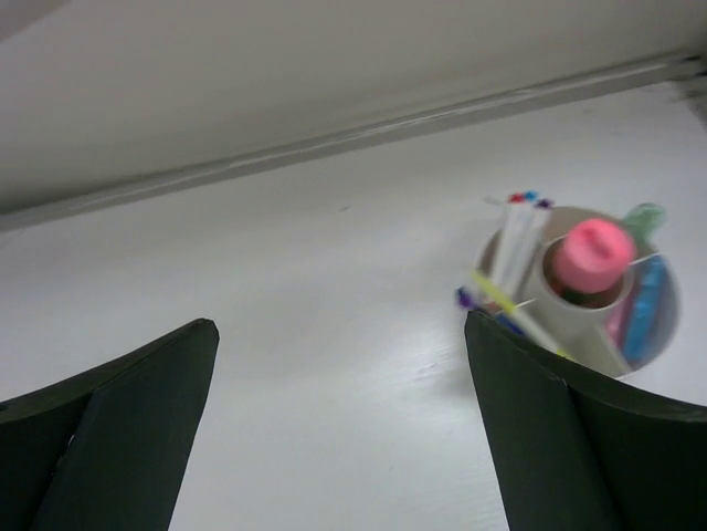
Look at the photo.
> I need to know if the cup at x=586, y=337 is closer than 0.1 m to the camera.
Options: No | Yes
No
> I need to know if the blue marker at x=651, y=311 is closer than 0.5 m to the camera.
Options: Yes | No
Yes
> I need to know if the yellow pen at x=497, y=292 is closer than 0.24 m to the camera.
Options: Yes | No
No
> I need to know if the spot at x=87, y=269 is closer than 1 m to the camera.
Options: Yes | No
Yes
> I need to know if the spot at x=124, y=329 is closer than 0.3 m to the camera.
Options: No | Yes
No
> I need to know if the spot at x=117, y=341 is closer than 0.4 m to the camera.
Options: No | Yes
No
> How far does the spot at x=27, y=435 sit from the cup at x=586, y=337?
Options: 0.336 m | 0.203 m
0.336 m
> How far off is the spot at x=72, y=410 from whoever took this picture?
Options: 0.075 m | 0.036 m
0.075 m
